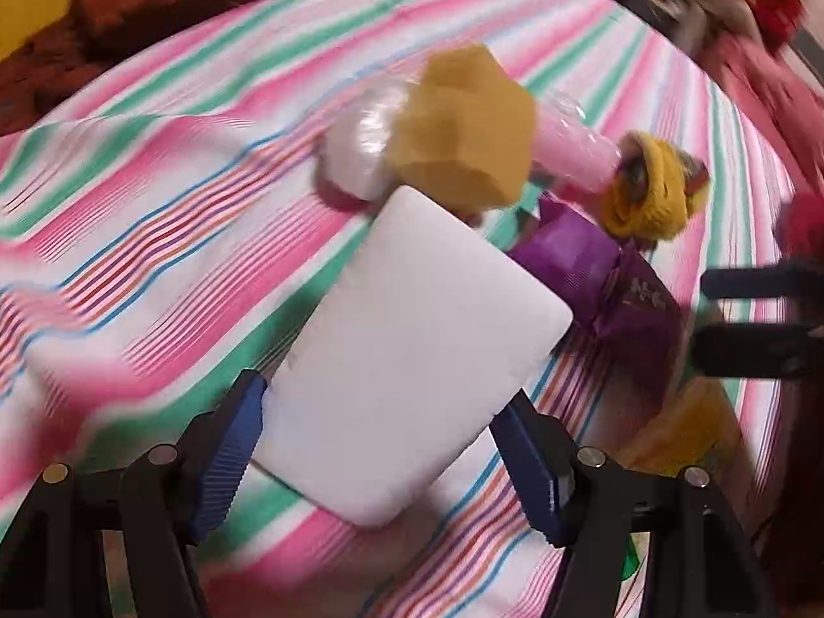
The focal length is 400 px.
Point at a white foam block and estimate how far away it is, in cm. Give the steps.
Pixel: (409, 367)
Opposite edges: (313, 312), (484, 426)
Size in pixels = √((484 - 313)² + (426 - 312)²) = 206 px
Physical size ≈ 5.8 cm
Distance = focal length · physical size / size in pixels = 400 · 5.8 / 206 = 11.3 cm
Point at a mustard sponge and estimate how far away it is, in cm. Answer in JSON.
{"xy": [467, 128], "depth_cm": 15.8}
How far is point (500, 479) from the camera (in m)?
0.13
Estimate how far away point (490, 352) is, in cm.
9.8
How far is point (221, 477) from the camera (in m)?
0.08
